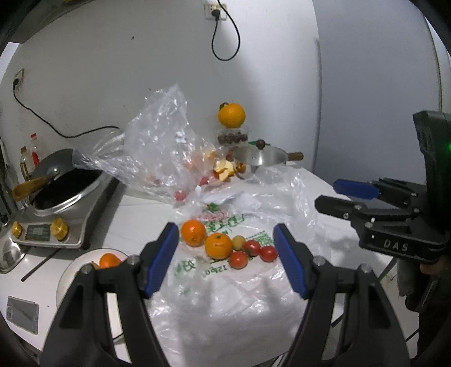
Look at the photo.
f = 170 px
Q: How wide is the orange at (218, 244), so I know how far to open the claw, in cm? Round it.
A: 4
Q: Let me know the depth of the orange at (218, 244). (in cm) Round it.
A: 25
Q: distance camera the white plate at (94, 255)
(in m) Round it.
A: 0.22
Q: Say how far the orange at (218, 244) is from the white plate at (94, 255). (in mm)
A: 228
